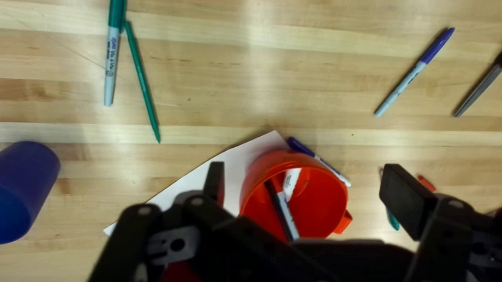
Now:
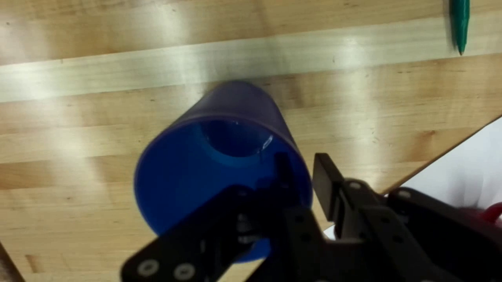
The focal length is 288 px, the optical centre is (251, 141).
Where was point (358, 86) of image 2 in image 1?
[111, 154]
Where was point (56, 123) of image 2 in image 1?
out of view
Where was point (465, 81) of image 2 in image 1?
[170, 157]
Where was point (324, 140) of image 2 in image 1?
[95, 181]
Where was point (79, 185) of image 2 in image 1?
out of view
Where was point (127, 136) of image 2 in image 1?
out of view
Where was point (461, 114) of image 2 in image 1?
[172, 173]
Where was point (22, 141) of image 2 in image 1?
out of view
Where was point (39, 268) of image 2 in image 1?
out of view
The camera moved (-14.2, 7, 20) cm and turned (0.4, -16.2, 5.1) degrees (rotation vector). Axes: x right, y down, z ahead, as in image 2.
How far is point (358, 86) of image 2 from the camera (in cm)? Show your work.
In image 1: (111, 154)
Lens distortion: small
Corrected for the turn = (111, 154) rotated by (-0.4, 16.2, -5.1) degrees = (203, 163)
Parallax in x = 203 − 358 = -155 px
Pixels from centre = 203 − 251 = -48 px
Depth = (focal length × move right − pixels from centre × move ahead) ÷ parallax = (288 × (-14.2) − (-48) × 20) ÷ (-155) = (-4089.6 − (-960)) ÷ (-155) = -3129.6 ÷ (-155) = 20.2 cm
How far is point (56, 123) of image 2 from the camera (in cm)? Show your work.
In image 1: out of view, so can't triangulate
Estimated depth ≈ 22.4 cm
